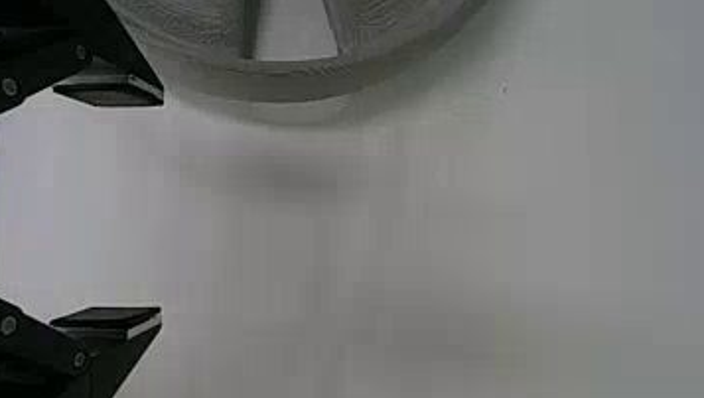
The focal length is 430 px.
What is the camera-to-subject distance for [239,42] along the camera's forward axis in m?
0.222

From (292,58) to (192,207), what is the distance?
0.333ft

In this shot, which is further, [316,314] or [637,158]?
[637,158]

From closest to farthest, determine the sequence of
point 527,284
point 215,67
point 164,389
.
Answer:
1. point 215,67
2. point 164,389
3. point 527,284

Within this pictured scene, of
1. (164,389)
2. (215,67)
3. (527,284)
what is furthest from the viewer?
(527,284)

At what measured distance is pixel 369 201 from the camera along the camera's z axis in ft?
0.824

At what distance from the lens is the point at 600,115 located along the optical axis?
10.64 inches

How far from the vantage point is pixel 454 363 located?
26.0 cm

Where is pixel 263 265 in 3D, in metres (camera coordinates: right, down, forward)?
(-0.051, 0.038, 0.243)

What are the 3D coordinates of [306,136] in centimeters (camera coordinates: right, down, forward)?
(-2.6, -3.6, 24.6)

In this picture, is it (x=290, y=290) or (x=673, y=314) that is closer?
(x=290, y=290)

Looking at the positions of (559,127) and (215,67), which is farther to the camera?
(559,127)

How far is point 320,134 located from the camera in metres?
0.247

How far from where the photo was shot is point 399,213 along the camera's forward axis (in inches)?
9.99

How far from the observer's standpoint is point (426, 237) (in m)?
0.256

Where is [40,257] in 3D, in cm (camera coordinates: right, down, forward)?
(-16.9, 3.2, 22.6)

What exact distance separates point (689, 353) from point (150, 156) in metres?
0.364

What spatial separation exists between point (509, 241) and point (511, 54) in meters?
0.115

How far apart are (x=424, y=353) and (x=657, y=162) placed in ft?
0.639

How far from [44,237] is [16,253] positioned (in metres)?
0.017

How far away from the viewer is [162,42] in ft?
0.648

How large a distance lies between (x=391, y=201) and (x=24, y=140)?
204 mm

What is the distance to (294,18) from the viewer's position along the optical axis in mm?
241
